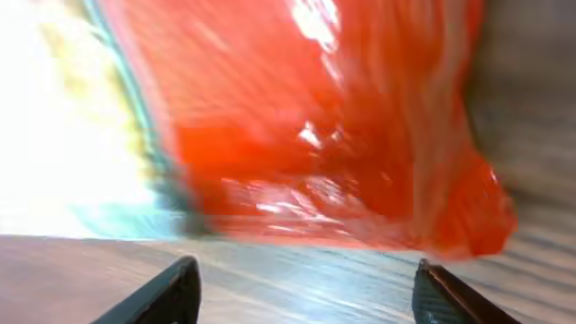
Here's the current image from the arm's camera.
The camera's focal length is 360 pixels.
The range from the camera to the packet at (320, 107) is 9.3 cm.
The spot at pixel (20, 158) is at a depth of 14.7 cm.
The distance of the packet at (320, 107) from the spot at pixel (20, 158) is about 12.9 cm.
